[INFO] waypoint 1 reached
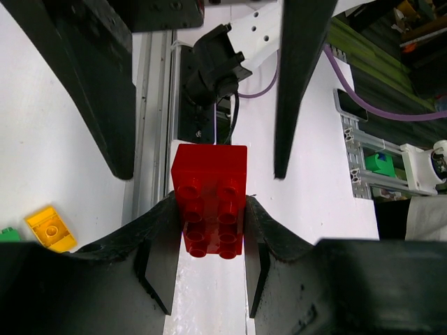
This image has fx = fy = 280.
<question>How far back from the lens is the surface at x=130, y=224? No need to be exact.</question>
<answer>0.1 m</answer>
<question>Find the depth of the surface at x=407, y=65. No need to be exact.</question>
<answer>3.6 m</answer>
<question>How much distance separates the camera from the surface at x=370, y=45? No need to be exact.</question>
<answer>3.1 m</answer>
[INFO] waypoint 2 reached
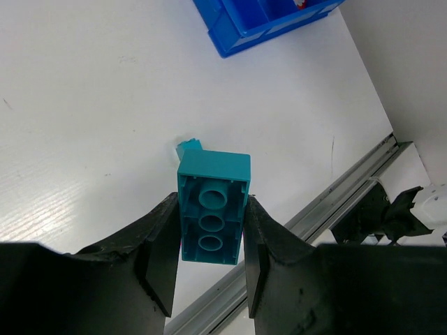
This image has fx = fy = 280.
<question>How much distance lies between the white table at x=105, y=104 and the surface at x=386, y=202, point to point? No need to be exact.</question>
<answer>0.6 m</answer>
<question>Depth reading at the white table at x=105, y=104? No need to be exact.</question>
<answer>0.4 m</answer>
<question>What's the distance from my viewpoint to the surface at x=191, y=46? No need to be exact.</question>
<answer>0.5 m</answer>
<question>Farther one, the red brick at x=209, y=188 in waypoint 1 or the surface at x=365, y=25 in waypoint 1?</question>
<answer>The surface at x=365, y=25 in waypoint 1</answer>
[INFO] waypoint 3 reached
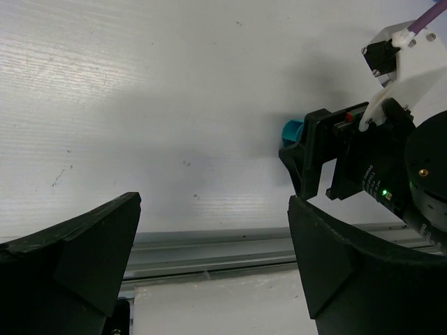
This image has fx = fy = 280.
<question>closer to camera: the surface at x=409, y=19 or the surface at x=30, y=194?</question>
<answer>The surface at x=30, y=194</answer>
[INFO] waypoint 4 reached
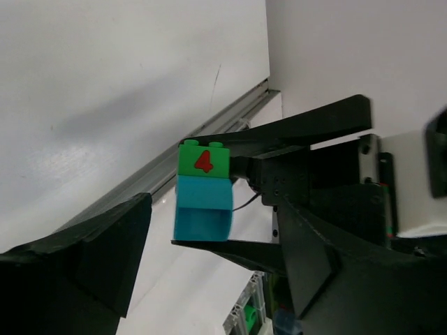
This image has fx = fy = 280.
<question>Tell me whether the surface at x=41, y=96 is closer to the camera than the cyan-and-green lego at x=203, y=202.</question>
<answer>No</answer>
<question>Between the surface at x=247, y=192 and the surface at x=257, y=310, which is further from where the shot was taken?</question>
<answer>The surface at x=257, y=310</answer>
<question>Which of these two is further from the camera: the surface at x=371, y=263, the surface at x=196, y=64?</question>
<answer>The surface at x=196, y=64</answer>
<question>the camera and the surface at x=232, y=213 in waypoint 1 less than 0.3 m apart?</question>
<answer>Yes</answer>
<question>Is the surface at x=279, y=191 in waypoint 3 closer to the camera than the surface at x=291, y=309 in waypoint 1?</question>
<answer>No</answer>
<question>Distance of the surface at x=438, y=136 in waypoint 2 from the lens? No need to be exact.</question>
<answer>0.7 m</answer>
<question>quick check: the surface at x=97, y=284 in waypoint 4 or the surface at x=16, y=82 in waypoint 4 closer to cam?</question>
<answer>The surface at x=97, y=284 in waypoint 4</answer>
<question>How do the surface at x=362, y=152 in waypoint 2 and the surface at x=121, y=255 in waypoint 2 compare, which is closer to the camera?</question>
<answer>The surface at x=121, y=255 in waypoint 2</answer>
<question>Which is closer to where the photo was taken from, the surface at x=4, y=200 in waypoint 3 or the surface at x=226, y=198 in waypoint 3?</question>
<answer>The surface at x=4, y=200 in waypoint 3</answer>
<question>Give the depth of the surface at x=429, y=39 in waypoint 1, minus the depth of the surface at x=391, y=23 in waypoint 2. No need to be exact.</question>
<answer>2.8 m</answer>
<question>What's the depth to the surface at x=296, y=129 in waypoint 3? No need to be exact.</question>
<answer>0.3 m</answer>
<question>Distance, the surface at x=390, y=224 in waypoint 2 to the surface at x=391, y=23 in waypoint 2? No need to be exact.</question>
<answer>0.5 m</answer>
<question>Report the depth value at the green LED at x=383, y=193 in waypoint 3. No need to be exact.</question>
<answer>0.2 m</answer>
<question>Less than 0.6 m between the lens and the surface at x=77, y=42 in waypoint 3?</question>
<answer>Yes</answer>
